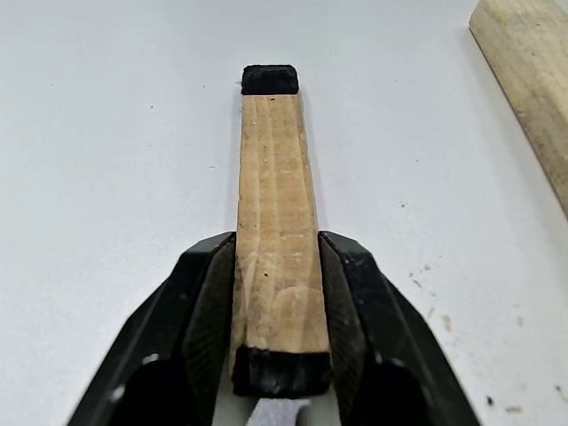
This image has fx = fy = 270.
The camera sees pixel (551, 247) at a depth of 10.6 centimetres.
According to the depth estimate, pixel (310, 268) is 8.8 centimetres from the camera.
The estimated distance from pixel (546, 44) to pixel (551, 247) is 10.8 centimetres.
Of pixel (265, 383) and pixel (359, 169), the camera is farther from pixel (359, 169).
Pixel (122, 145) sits 13.1 centimetres from the camera.
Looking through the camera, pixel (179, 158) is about 12.9 centimetres away.
